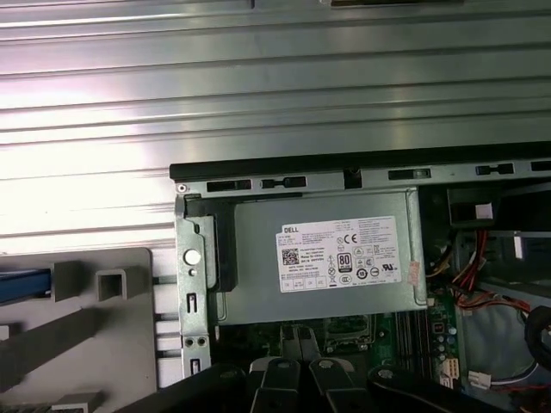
Query: How far off is the surface at <46, 35> from the surface at <400, 27> (cm)?
Result: 40.7
Query: what is distance of the surface at <400, 27> to the camera
Report lengths in cm.
Result: 39.0
Query: Estimate how far from the lens the surface at <466, 107> is. Report lengths in cm.
Result: 38.6
